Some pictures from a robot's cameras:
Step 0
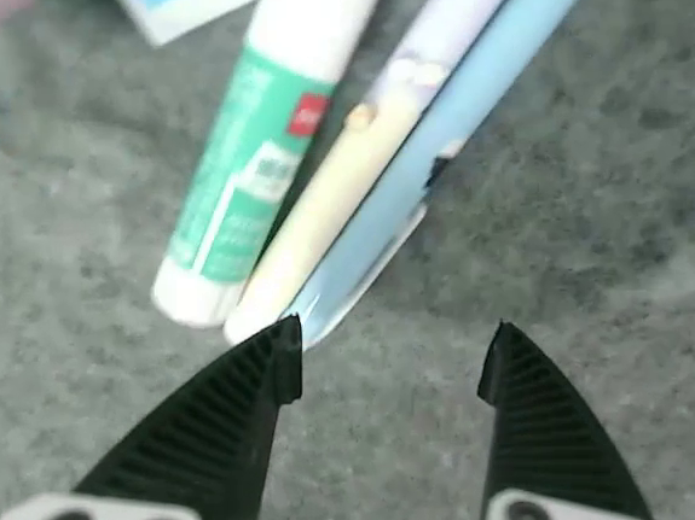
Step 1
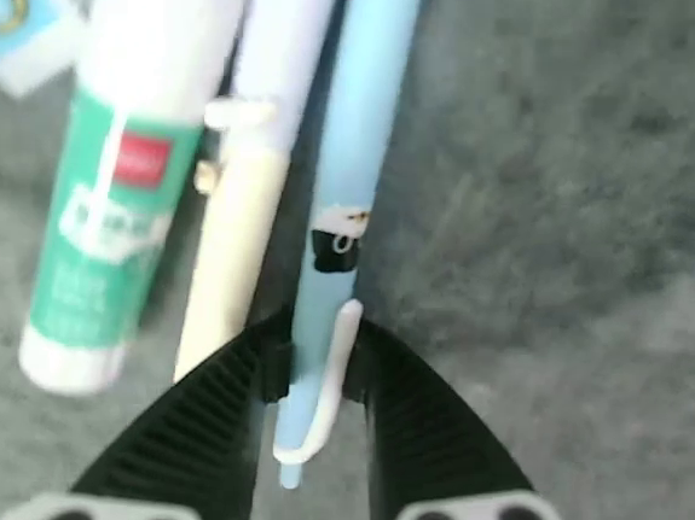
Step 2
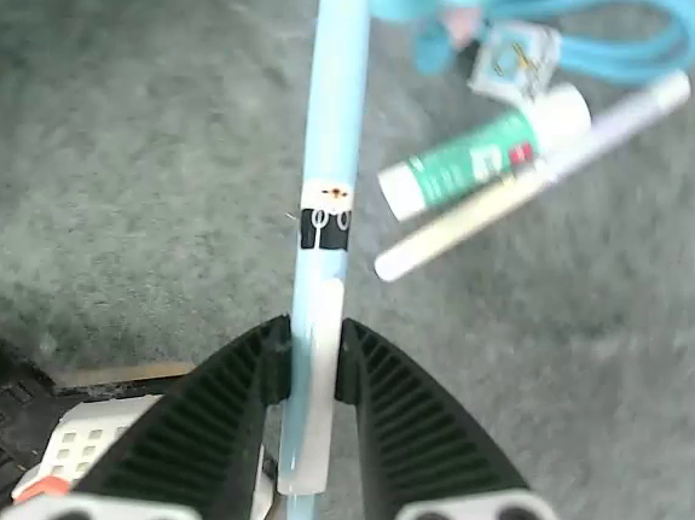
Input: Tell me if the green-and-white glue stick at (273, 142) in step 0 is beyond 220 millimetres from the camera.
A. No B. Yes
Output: A.
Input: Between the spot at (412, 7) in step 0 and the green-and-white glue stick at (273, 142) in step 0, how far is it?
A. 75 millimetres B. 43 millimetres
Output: B.
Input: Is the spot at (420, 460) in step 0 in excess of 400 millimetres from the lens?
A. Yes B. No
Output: B.
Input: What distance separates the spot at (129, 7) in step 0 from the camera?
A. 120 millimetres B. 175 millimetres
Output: A.
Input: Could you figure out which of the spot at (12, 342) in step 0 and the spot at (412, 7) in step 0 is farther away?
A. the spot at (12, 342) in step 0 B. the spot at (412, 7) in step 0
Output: A.
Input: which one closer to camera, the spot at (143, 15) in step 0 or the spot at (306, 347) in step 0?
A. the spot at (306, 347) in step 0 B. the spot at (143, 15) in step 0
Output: B.
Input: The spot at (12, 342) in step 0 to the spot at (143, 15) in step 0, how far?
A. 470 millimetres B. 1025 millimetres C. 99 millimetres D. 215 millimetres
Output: C.
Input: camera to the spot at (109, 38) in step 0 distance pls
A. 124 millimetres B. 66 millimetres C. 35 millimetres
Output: A.
